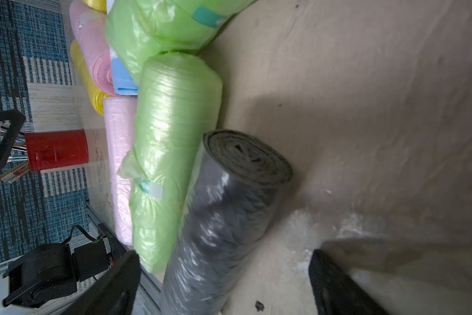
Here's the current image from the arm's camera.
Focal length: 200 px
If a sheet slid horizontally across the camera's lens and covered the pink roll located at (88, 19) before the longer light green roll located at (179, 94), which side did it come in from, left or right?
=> left
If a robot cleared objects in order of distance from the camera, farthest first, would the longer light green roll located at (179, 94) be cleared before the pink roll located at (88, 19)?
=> no
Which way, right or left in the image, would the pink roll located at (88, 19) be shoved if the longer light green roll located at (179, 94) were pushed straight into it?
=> left
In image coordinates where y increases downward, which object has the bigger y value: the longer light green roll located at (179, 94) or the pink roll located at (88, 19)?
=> the longer light green roll
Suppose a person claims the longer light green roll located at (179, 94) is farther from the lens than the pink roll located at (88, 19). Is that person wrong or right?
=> wrong
